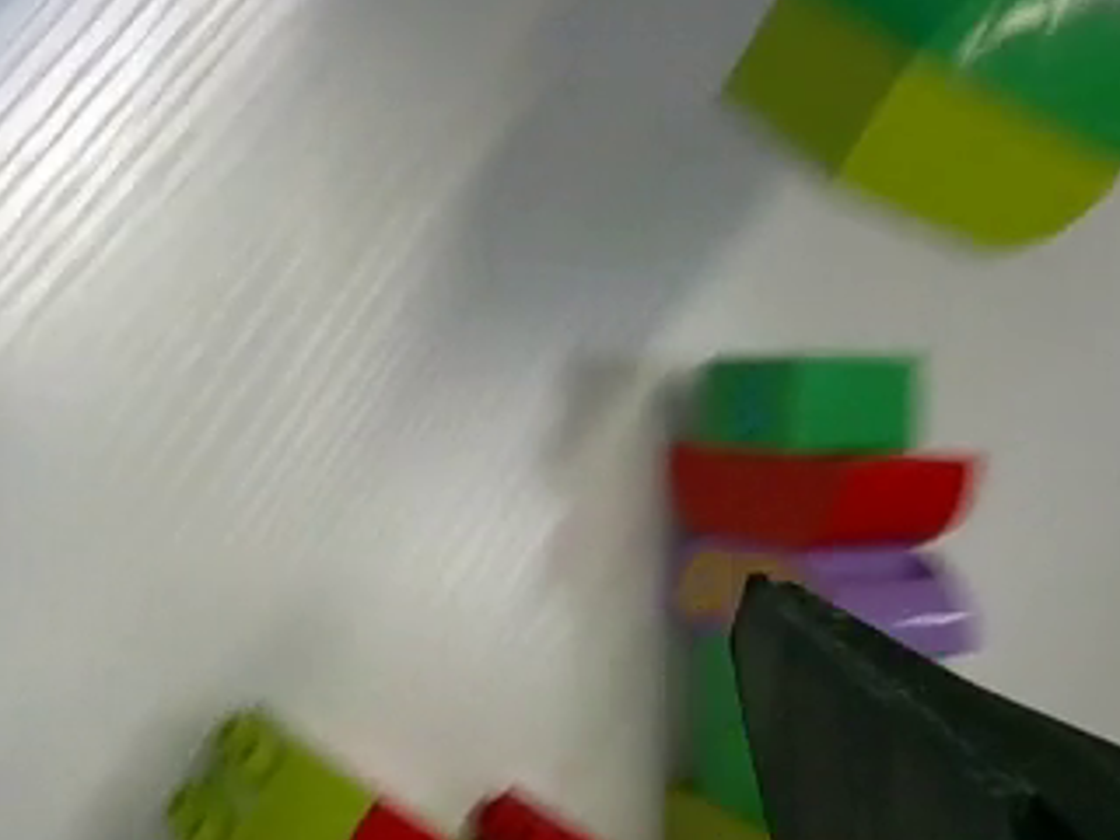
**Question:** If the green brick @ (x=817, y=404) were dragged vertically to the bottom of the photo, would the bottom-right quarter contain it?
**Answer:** Yes

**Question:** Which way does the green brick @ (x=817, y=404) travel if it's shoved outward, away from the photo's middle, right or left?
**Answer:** Right

